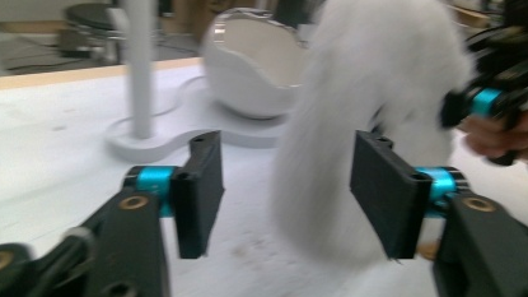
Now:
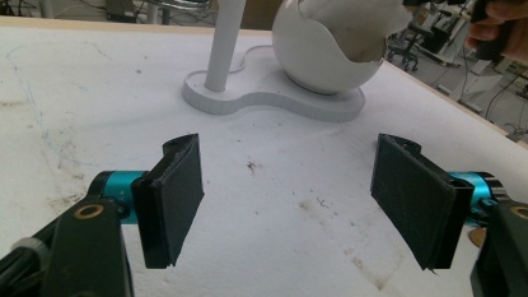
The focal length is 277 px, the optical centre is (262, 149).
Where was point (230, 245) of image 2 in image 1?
out of view
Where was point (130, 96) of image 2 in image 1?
[45, 160]
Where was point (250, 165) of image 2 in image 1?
hidden
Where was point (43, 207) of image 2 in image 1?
out of view
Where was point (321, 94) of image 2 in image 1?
[261, 120]
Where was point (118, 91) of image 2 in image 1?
[32, 156]
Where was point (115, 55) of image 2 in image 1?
[32, 114]
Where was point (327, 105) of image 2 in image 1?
[267, 130]
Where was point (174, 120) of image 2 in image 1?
[96, 179]
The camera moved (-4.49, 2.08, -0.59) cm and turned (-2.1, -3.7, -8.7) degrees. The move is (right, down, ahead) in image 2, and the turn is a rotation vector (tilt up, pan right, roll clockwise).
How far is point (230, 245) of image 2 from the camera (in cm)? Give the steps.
Match in image 1: out of view, so can't triangulate
Depth by eye: about 16.0 cm
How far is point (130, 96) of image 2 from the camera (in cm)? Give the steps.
Match in image 1: (45, 160)
Lens distortion: small
Corrected for the turn = (45, 160) rotated by (2.1, 3.7, 8.7) degrees = (74, 119)
Shift in x = 74 - 130 = -56 px
Pixels from centre = 74 - 262 = -188 px
Depth = (focal length * move right - pixels from centre * move ahead) / shift = (277 * (-4.49) - (-188) * (-0.59)) / (-56) = (-1243.73 - 110.92) / (-56) = -1354.65 / (-56) = 24.2 cm
